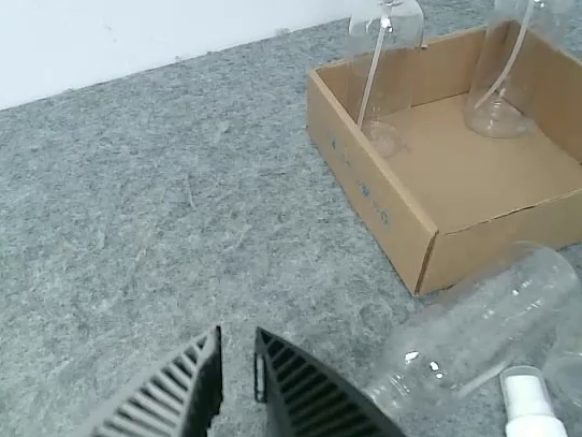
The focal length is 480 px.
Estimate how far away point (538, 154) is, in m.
0.353
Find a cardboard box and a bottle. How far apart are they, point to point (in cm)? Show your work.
Cardboard box: pixel (444, 204), depth ≈ 33.0 cm
Bottle: pixel (523, 24), depth ≈ 33.5 cm
Gap in the image plane ≈ 13.7 cm
Depth gap = 33.5 − 33.0 = 0.5 cm
Distance = √(gap in the image plane² + depth gap²) = √(13.7² + 0.5²) = 13.7 cm
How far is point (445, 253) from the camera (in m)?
0.247
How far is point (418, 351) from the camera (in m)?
0.225
